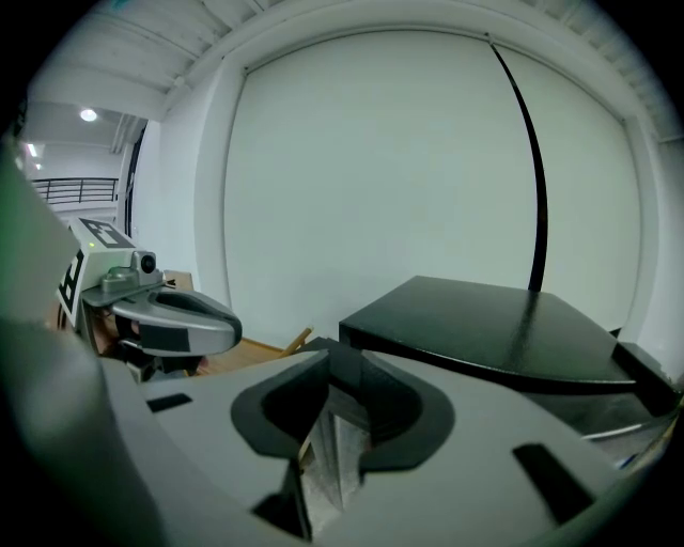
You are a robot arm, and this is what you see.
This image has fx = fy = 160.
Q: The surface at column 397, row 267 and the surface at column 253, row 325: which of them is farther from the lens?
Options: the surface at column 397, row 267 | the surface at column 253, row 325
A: the surface at column 253, row 325
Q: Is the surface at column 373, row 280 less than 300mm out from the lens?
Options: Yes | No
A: No
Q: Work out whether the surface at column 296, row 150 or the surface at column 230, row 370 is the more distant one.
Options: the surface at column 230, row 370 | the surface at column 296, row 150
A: the surface at column 296, row 150
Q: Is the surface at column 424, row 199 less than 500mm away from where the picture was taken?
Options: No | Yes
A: No
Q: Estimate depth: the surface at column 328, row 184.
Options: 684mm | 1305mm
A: 684mm
